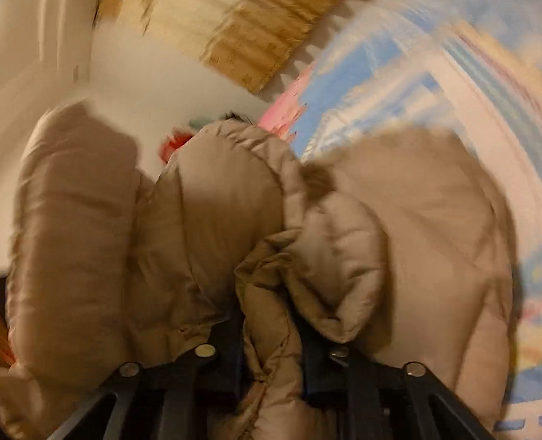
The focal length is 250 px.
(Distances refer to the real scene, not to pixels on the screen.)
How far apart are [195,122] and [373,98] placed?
228.2 centimetres

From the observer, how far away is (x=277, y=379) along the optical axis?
0.072 metres

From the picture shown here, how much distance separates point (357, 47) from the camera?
0.436 m

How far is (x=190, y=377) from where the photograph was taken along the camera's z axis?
2.36 inches

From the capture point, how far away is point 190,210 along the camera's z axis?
10.9cm

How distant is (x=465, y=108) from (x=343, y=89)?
10.78 inches

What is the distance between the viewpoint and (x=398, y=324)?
0.086 m

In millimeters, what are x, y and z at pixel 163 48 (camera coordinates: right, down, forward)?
(-929, -1511, 1690)

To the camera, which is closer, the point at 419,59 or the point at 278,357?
the point at 278,357

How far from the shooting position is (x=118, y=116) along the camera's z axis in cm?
210.7

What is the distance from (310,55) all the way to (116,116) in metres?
1.957

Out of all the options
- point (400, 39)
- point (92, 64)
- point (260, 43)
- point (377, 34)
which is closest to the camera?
point (400, 39)

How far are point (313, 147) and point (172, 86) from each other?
7.476 feet

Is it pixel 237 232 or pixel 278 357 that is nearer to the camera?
pixel 278 357

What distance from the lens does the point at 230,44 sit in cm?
154.6

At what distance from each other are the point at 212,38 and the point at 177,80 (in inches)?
24.10

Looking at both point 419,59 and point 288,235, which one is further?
point 419,59

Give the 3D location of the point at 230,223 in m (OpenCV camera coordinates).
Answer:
(-0.017, 0.001, 0.106)

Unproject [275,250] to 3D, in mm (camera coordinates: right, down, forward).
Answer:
(2, 13, 105)

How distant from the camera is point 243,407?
0.211ft

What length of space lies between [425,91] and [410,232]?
0.151 meters

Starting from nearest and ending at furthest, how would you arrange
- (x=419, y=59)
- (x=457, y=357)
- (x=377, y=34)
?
(x=457, y=357)
(x=419, y=59)
(x=377, y=34)

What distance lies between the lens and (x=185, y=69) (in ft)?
6.082
